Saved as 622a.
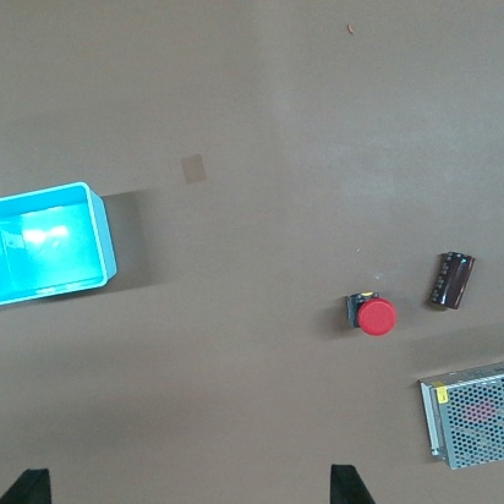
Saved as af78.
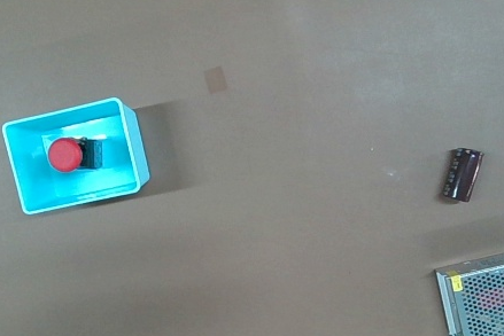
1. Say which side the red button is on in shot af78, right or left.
left
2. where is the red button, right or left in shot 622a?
right
